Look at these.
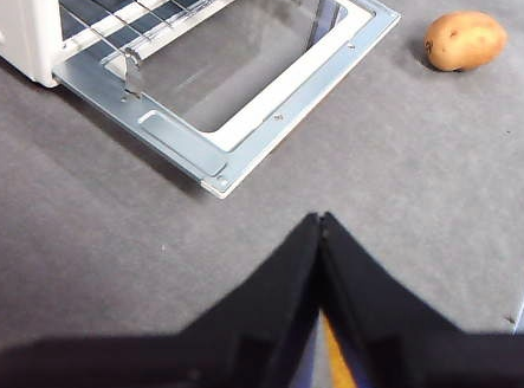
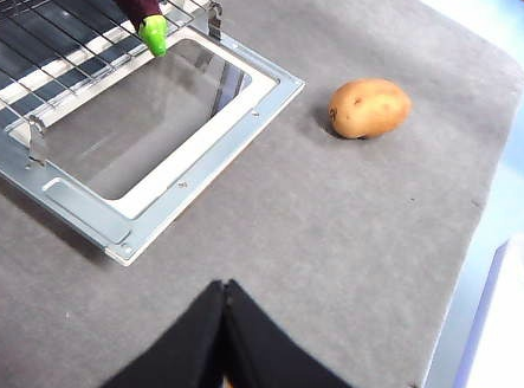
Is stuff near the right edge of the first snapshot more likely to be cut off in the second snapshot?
no
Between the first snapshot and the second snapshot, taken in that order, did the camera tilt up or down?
up
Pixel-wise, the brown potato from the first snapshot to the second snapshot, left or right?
left
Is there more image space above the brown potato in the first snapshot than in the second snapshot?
no
